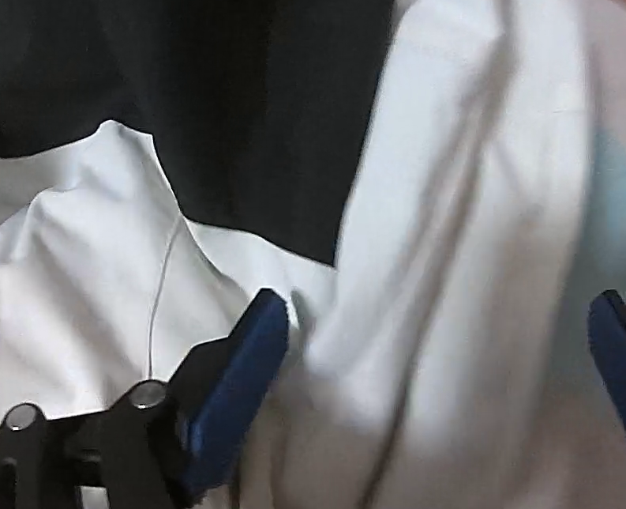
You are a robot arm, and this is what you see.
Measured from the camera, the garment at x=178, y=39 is 154 millimeters away.
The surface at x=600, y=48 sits 294 millimeters from the camera.
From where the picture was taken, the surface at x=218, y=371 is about 87 millimeters away.
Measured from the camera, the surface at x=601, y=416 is 213 millimeters away.
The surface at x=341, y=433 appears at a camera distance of 134 millimeters.
